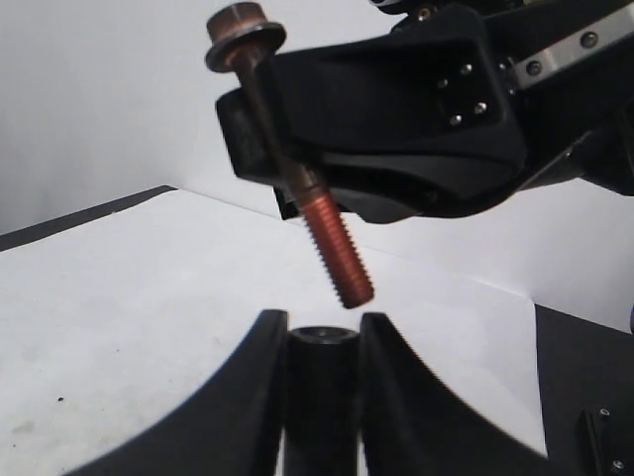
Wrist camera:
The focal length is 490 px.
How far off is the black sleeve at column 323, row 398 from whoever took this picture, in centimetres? Its depth is about 10.5cm.
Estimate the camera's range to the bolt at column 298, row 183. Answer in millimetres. About 109mm from the camera.
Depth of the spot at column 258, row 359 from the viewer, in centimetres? Depth: 9.1cm.
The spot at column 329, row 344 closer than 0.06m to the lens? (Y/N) N
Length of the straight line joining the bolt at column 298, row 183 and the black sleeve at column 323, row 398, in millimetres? Looks like 47mm.
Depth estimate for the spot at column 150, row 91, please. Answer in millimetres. Maybe 848mm.
